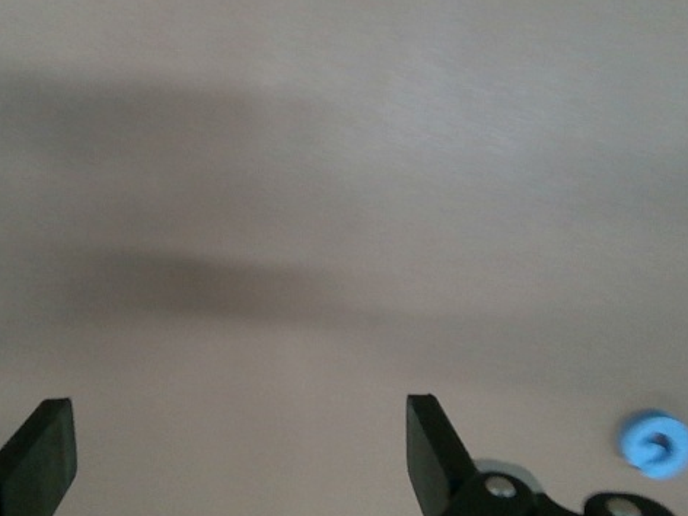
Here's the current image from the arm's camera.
For the blue letter at pixel x=658, y=445, the width is 4 cm.
The distance from the camera to the blue letter at pixel x=658, y=445 is 28 cm.
